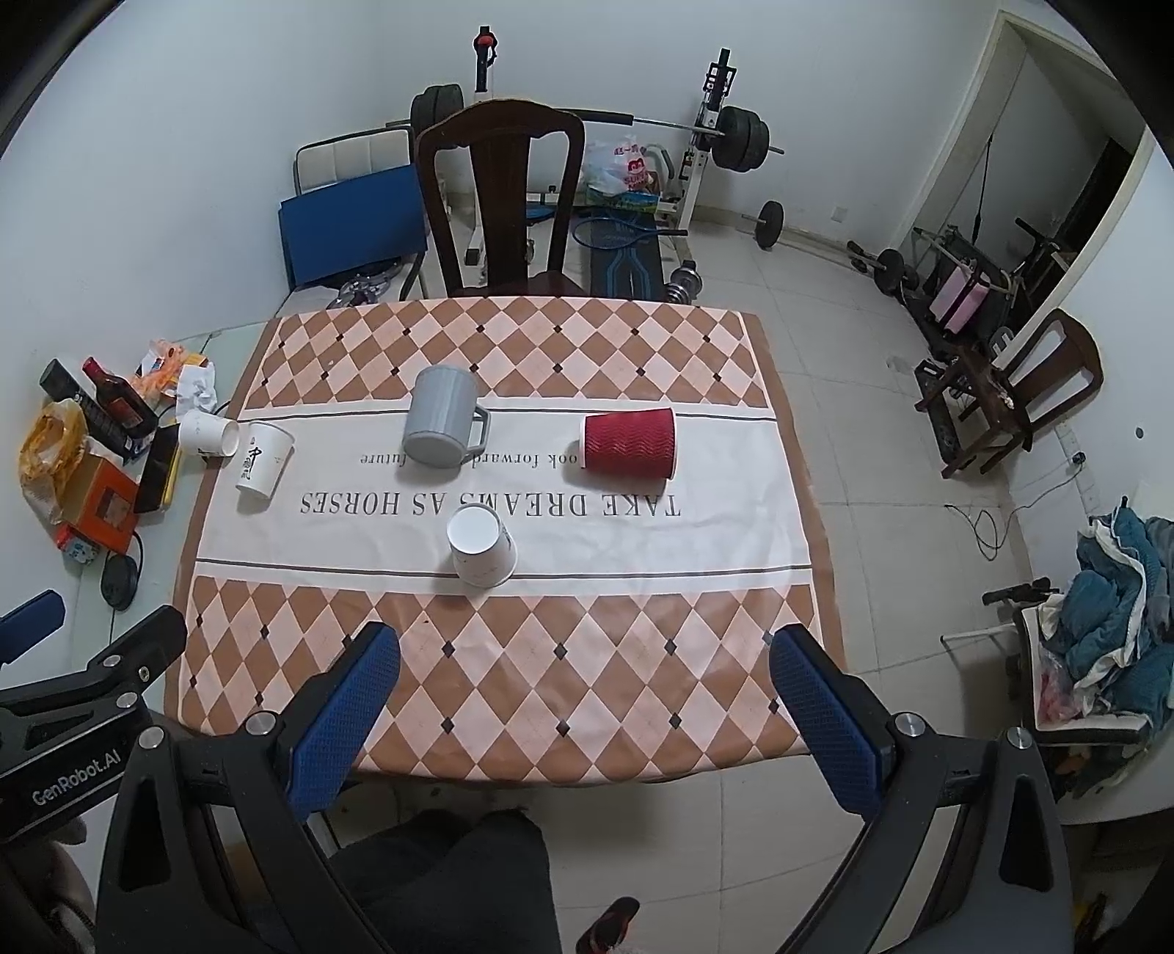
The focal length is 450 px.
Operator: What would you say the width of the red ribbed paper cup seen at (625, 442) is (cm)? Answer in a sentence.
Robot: To grasp the red ribbed paper cup seen at (625, 442), the gripper must open about 7.4 cm.
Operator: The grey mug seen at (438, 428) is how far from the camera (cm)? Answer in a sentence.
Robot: From where the picture was taken, the grey mug seen at (438, 428) is about 48.1 cm away.
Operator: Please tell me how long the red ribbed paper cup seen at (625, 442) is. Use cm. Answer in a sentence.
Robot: In real life, the red ribbed paper cup seen at (625, 442) is about 10.6 cm long.
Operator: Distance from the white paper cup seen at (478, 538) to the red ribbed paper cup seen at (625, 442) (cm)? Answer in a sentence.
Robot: Going straight from the red ribbed paper cup seen at (625, 442) to the white paper cup seen at (478, 538) covers 19.6 cm.
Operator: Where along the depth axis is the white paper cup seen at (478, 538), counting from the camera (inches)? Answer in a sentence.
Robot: The estimated depth of the white paper cup seen at (478, 538) from the camera is 16.5 in.
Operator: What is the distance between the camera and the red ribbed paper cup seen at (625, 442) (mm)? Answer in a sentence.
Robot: The red ribbed paper cup seen at (625, 442) is at a depth of 502 mm.
